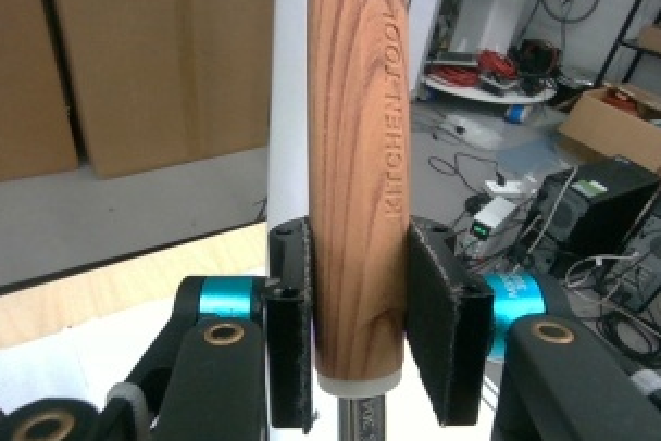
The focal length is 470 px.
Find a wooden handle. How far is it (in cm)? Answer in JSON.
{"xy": [357, 18], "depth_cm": 9.0}
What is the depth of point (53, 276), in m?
1.410
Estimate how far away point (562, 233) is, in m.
1.469
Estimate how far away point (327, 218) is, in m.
0.097
